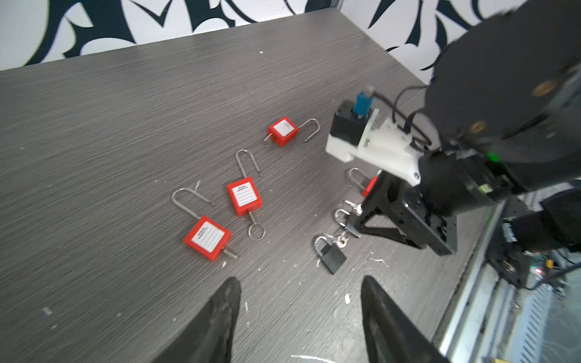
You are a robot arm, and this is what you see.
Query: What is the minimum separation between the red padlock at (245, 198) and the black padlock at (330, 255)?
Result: Approximately 8 cm
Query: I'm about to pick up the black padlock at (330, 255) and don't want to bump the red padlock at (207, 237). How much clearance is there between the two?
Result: Approximately 11 cm
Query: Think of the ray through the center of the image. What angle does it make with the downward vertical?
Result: Approximately 30 deg
